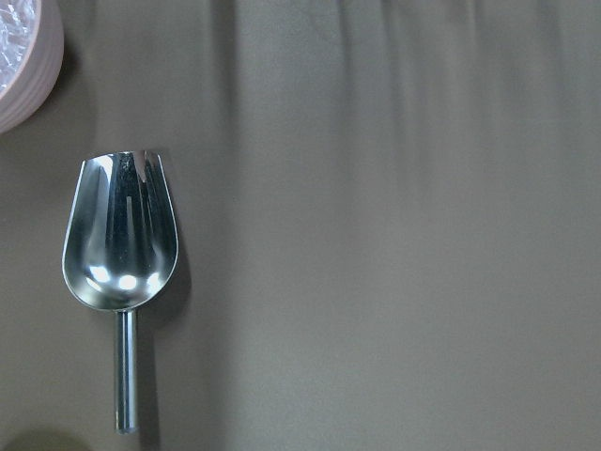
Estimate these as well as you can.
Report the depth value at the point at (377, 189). Approximately 15.8in.
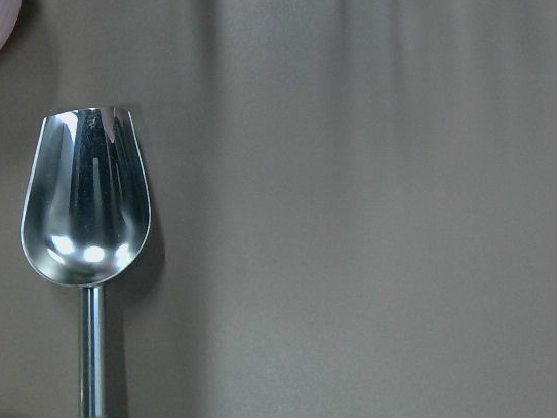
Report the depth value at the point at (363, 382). Approximately 15.3in.
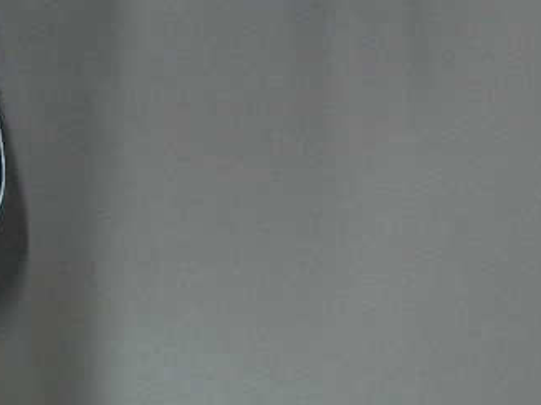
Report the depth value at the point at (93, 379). Approximately 15.2in.
